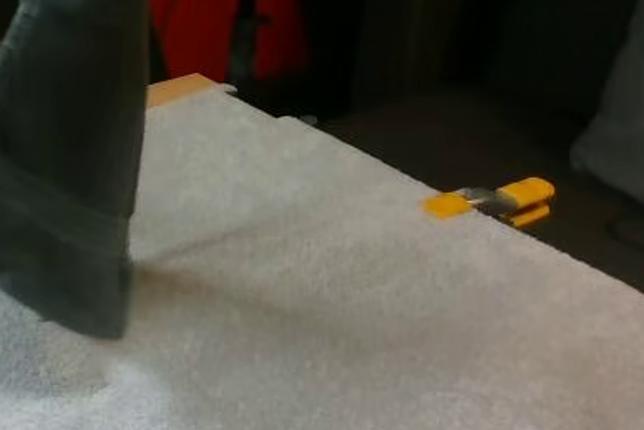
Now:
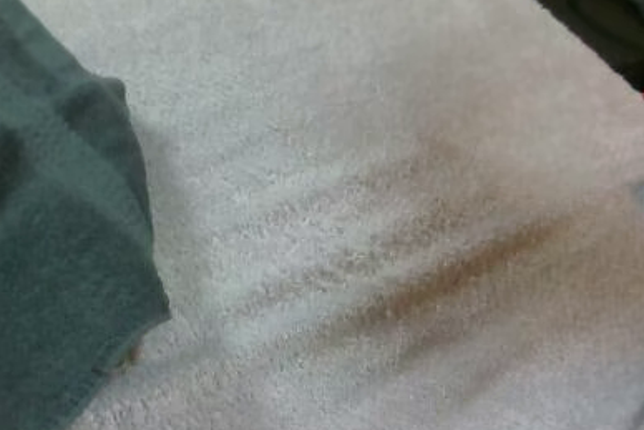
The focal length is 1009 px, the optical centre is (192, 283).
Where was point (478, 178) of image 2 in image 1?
[533, 422]
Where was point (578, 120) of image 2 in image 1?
[619, 347]
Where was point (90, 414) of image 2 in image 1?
out of view
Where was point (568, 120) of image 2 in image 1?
[609, 349]
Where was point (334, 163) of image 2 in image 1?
out of view
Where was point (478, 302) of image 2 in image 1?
out of view
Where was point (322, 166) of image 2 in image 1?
out of view
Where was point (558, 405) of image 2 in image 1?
out of view
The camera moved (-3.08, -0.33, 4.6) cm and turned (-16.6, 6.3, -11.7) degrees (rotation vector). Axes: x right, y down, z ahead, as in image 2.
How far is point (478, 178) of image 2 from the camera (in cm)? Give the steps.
In image 1: (533, 422)
Lens distortion: small
Without the rotation = (533, 422) rotated by (16.6, -6.3, 11.7) degrees = (407, 183)
Shift in x = 407 - 478 = -71 px
Pixels from centre = 407 - 192 = 215 px
Depth = (focal length * move right - pixels from centre * move ahead) / shift = (1009 * (-3.08) - 215 * 4.6) / (-71) = (-3107.72 - 989) / (-71) = -4096.72 / (-71) = 57.7 cm
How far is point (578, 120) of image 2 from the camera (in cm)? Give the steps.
In image 1: (619, 347)
Lens distortion: small
Without the rotation = (619, 347) rotated by (16.6, -6.3, 11.7) degrees = (506, 129)
Shift in x = 506 - 578 = -72 px
Pixels from centre = 506 - 192 = 314 px
Depth = (focal length * move right - pixels from centre * move ahead) / shift = (1009 * (-3.08) - 314 * 4.6) / (-72) = (-3107.72 - 1444.4) / (-72) = -4552.12 / (-72) = 63.2 cm
